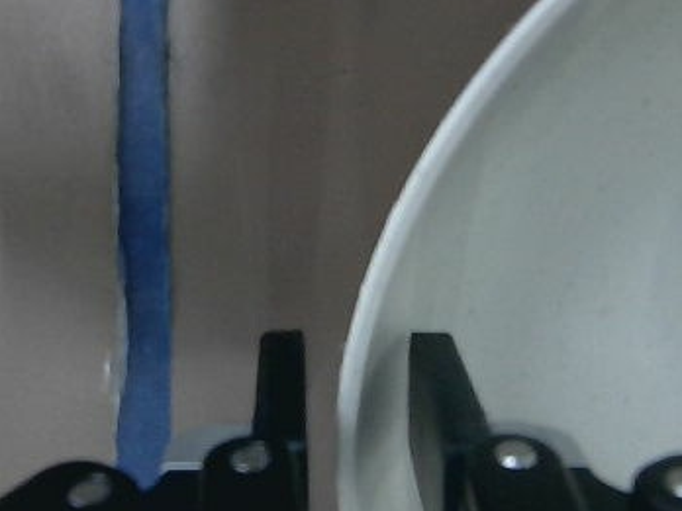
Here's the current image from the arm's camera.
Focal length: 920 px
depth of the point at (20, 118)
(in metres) Estimated at 0.146 m.
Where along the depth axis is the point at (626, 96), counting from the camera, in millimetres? Estimated at 149 mm.
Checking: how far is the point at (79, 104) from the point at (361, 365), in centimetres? I'd say 6.2 cm.
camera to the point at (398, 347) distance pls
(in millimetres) It's 158 mm away.
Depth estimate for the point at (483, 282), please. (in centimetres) 16.1 cm.
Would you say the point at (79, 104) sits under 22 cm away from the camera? Yes
